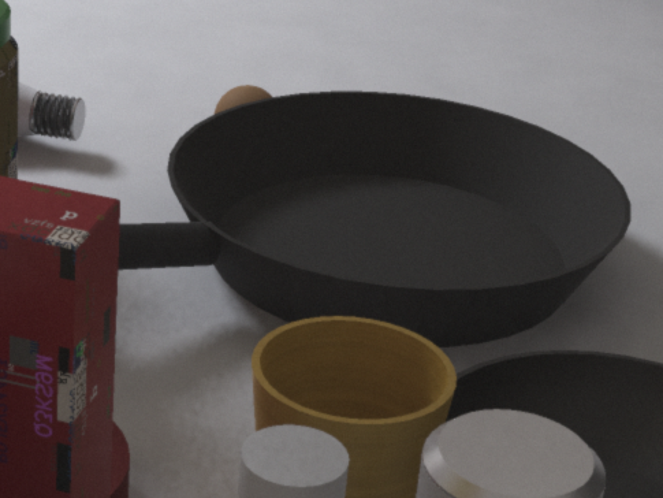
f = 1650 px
- Compute the depth of the cup at [368, 389] in camera coordinates. Answer in a sentence.
- Along the camera's viewing axis, the cup at [368, 389] is 62.8 cm out.
- The surface at [499, 396] or the pan at [387, 212], which one's closer? Answer in a sentence.
- Measured from the camera, the closer of the pan at [387, 212] and the surface at [499, 396] is the surface at [499, 396].
- How far off is the surface at [390, 188] from whoever took this picture? Answer in a sentence.
- In this image, the depth of the surface at [390, 188] is roughly 94.5 cm.
